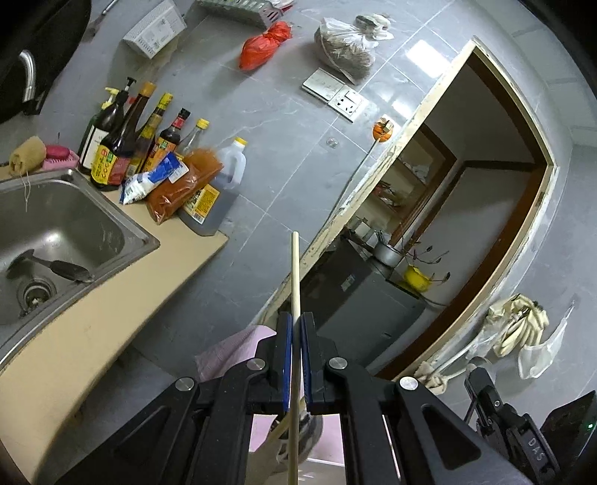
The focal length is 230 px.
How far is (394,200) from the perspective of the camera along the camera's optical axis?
6.041ft

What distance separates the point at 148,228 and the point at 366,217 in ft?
6.01

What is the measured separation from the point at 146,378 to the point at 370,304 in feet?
3.72

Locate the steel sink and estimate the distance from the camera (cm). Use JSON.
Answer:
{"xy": [123, 224], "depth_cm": 35.7}

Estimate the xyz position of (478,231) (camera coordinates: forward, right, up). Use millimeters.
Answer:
(1068, 1123, 176)

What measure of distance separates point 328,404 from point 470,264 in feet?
4.52

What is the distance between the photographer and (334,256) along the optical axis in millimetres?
1500

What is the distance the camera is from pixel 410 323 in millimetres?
1189

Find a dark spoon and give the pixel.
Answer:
(69, 269)

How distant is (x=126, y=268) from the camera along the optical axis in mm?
290

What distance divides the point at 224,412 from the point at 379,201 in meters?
2.02

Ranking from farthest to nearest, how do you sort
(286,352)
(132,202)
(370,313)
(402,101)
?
(370,313)
(402,101)
(132,202)
(286,352)

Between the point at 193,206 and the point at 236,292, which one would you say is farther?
the point at 236,292

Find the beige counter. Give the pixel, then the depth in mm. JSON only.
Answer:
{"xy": [112, 317], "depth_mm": 213}

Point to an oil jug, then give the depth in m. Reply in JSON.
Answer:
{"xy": [220, 187], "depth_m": 0.490}

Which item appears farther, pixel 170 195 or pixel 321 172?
pixel 321 172

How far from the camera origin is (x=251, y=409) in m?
0.06

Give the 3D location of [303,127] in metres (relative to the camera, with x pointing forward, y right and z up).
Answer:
(0.523, 0.021, 0.342)

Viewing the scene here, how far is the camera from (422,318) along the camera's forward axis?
116.1 centimetres

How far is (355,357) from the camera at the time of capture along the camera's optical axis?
1265 mm

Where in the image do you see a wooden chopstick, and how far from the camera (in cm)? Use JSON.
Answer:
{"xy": [295, 276], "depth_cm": 13.9}

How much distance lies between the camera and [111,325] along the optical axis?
20.4 cm
